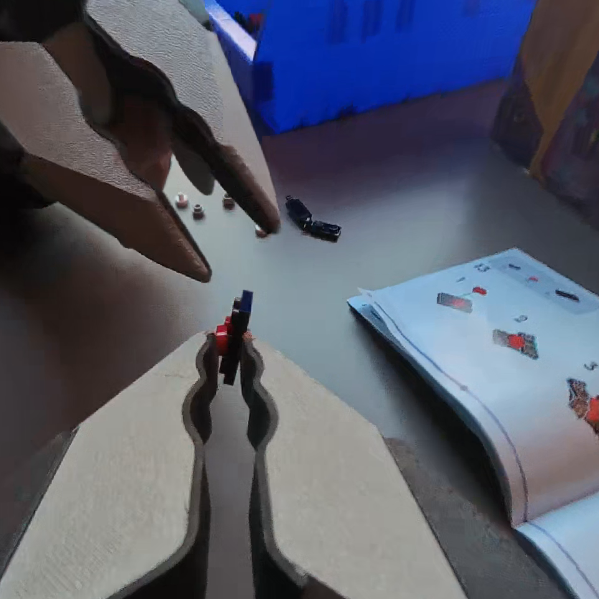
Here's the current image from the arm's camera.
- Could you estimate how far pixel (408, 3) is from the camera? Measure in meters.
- Pixel (408, 3) sits about 0.354 m away.
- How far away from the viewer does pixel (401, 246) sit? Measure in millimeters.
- Its depth is about 300 mm.
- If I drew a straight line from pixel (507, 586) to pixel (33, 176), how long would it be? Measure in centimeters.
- Best guess: 15.4 cm.
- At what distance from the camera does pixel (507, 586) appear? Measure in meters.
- 0.067 m, roughly.
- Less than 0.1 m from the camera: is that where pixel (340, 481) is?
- Yep.
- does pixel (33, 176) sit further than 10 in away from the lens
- Nope.
